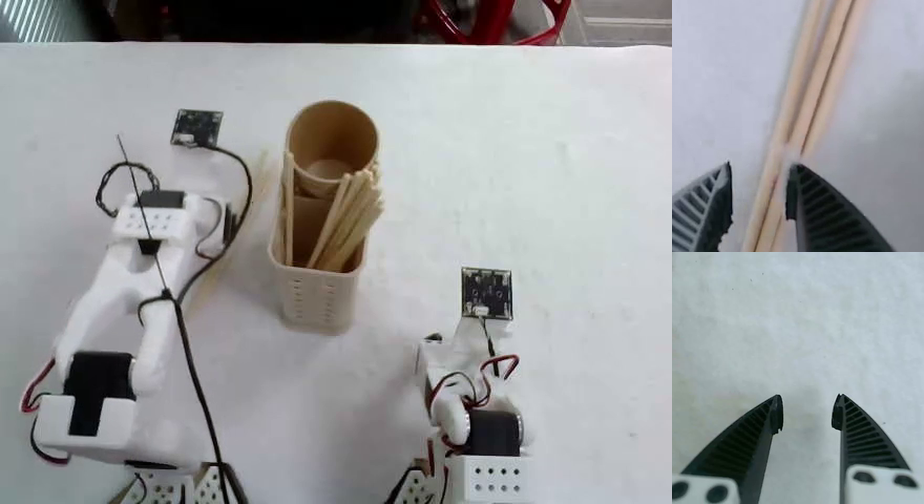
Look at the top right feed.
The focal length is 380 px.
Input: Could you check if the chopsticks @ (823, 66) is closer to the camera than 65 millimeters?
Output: no
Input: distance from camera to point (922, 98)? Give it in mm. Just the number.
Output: 161
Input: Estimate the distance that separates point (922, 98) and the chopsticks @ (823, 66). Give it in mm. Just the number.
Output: 42
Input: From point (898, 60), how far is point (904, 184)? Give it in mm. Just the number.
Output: 51
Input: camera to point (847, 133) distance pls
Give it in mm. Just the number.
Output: 159
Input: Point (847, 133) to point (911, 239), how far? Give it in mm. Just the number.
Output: 51
